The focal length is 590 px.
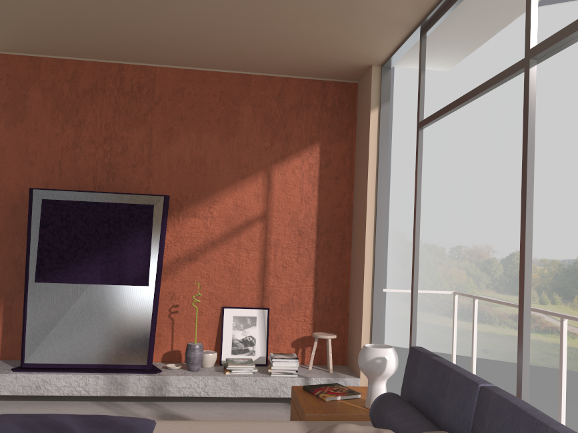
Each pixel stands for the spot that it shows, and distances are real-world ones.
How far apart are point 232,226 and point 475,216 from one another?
17.5 m

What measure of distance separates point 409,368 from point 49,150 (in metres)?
4.21

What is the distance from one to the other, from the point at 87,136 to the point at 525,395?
4574mm

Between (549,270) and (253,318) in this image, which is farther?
(549,270)

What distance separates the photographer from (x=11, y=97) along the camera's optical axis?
18.6 ft

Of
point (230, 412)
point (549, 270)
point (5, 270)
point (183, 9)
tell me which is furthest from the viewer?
point (549, 270)

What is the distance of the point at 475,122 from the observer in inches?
862

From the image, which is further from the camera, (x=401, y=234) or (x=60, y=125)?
(x=401, y=234)

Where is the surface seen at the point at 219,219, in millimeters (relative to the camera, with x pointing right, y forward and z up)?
(-687, 5835, -29)

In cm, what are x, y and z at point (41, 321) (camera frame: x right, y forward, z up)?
(-214, 517, -91)

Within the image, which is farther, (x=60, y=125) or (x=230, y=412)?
(x=60, y=125)

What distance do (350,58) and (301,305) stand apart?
242 cm

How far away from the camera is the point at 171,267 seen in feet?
18.9

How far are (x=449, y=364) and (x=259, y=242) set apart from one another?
3.47 meters

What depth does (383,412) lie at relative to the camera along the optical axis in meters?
2.63

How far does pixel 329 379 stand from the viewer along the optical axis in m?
5.31

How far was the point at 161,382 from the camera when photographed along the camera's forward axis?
5.14 m

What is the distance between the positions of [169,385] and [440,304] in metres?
18.4

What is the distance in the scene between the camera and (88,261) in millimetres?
5264

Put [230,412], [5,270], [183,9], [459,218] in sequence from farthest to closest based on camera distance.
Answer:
[459,218], [5,270], [230,412], [183,9]

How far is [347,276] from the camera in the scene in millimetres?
5952

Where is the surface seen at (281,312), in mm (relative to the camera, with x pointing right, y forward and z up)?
(-78, 5863, -954)

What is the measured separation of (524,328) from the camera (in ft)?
8.84
